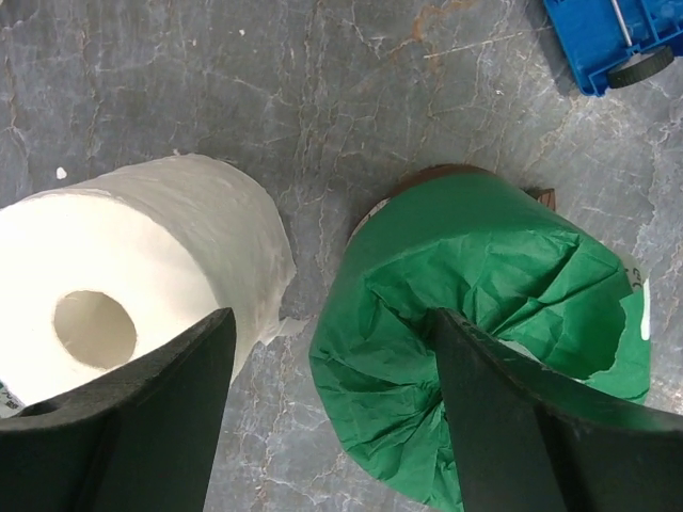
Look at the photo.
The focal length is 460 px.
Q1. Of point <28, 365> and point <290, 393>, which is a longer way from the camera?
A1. Point <290, 393>

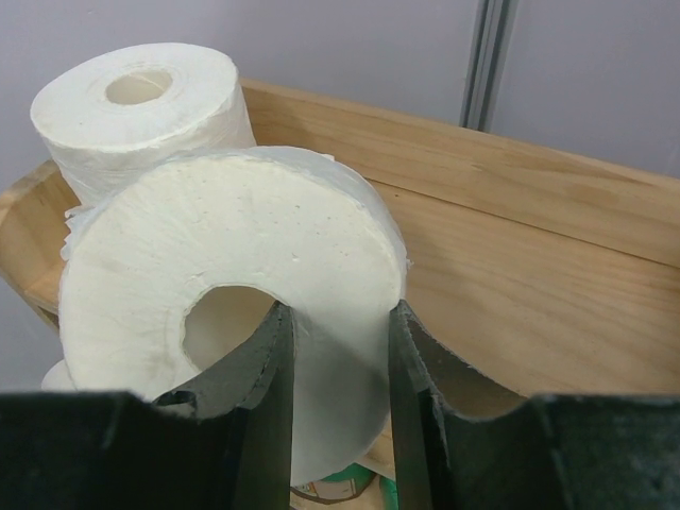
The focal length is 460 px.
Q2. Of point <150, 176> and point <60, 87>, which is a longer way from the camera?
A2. Point <60, 87>

